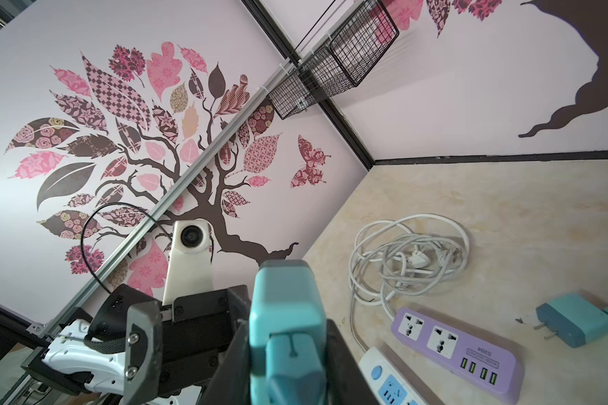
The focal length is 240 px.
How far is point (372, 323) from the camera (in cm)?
47.1
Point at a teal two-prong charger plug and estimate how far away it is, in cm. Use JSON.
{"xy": [559, 316], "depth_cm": 27.8}
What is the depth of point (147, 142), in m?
0.666
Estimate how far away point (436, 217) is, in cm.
52.0
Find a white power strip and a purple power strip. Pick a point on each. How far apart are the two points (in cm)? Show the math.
White power strip: at (403, 404), depth ≈ 32.9 cm
Purple power strip: at (470, 357), depth ≈ 31.0 cm
Gap in the image plane ≈ 10.8 cm
Depth gap = 32.9 − 31.0 = 1.9 cm
Straight-line distance = √(gap in the image plane² + depth gap²) = √(10.8² + 1.9²) = 11.0 cm
